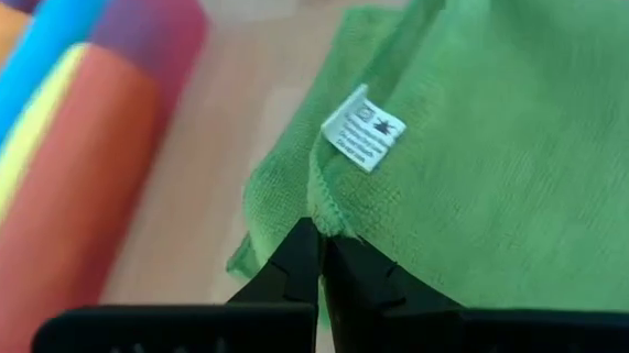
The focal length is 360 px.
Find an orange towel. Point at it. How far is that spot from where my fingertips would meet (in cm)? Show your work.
Where the fingertips would meet: at (321, 238), depth ≈ 11.0 cm
Orange towel: at (46, 265), depth ≈ 16.1 cm
Ahead = object depth - fingertip depth = 16.1 - 11.0 = 5.1 cm
Right of the fingertips ≈ -12.0 cm
Down from the fingertips ≈ 2.2 cm
Straight-line distance = sqrt(ahead^2 + right^2 + down^2) = sqrt(5.1^2 + (-12.0)^2 + 2.2^2) = 13.2 cm
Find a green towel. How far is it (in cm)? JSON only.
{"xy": [495, 201], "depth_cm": 14.1}
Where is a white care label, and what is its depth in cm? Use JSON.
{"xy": [362, 129], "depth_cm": 15.4}
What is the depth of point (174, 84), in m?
0.223
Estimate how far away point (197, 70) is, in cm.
23.4
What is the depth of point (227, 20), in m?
0.241
